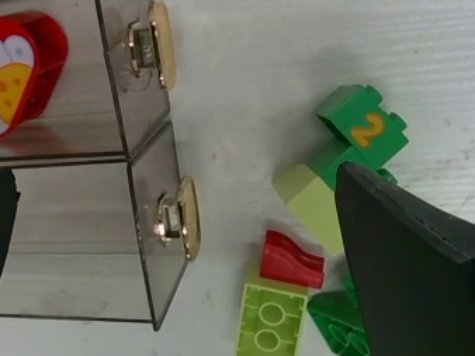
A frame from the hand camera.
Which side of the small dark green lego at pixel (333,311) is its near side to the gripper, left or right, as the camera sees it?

Left.

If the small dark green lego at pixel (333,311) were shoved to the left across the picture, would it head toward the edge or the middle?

The middle.

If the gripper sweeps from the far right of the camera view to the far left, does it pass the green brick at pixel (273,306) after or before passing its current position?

Before.

